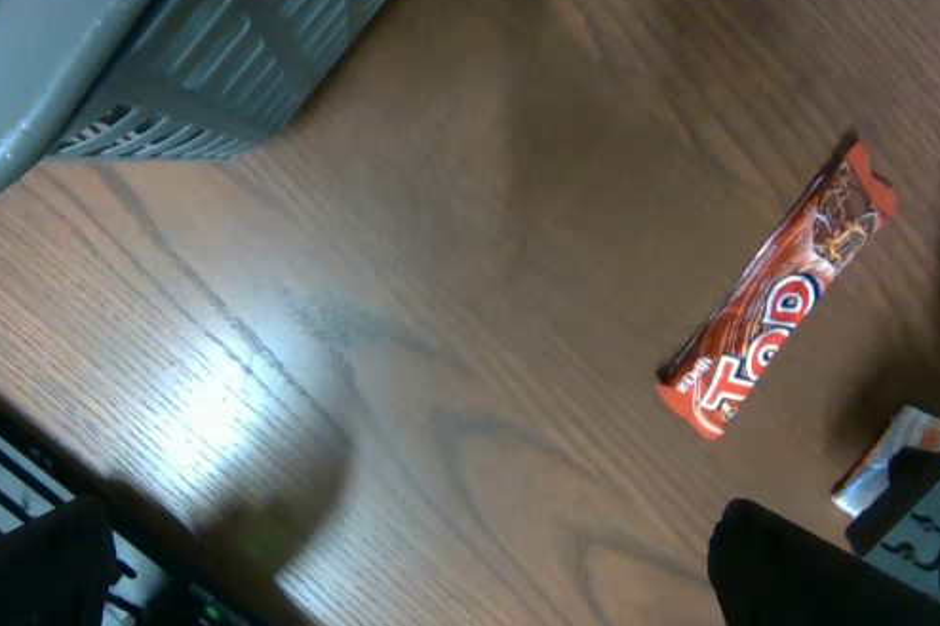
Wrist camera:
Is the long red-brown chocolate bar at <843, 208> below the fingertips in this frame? no
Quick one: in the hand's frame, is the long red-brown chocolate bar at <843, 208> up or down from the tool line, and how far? 0.027 m down
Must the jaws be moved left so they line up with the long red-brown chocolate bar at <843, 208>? no
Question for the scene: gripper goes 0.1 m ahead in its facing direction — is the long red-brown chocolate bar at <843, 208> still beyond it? yes
